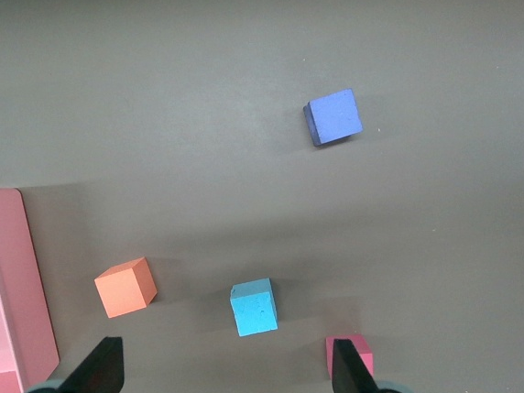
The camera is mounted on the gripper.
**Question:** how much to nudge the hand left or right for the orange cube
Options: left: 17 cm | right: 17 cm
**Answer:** left: 17 cm

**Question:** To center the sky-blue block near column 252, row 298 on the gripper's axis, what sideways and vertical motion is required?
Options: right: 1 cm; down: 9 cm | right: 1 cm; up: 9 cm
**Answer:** right: 1 cm; down: 9 cm

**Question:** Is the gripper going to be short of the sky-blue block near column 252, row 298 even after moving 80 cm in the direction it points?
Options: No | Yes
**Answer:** No

